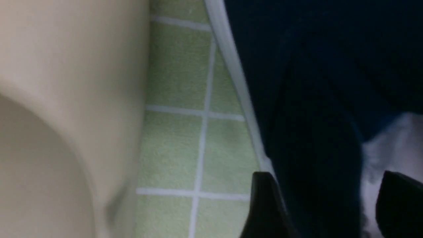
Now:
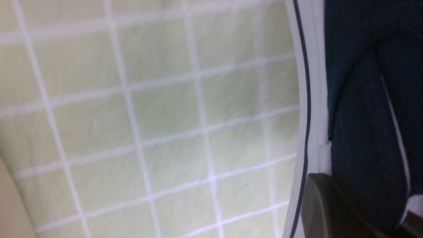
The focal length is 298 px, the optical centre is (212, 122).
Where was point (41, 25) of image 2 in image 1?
out of view
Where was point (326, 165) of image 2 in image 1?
moved
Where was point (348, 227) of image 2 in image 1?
on the gripper
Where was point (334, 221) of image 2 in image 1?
on the gripper
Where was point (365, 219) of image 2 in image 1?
on the gripper
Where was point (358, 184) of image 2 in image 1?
on the gripper
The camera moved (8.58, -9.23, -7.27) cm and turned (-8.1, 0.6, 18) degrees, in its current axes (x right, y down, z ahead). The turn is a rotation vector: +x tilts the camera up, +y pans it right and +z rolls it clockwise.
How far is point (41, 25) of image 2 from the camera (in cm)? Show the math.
In image 1: out of view, so can't triangulate
Depth: about 18.1 cm
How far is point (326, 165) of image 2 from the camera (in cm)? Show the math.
In image 1: it moved, so can't triangulate
Depth: about 11.0 cm
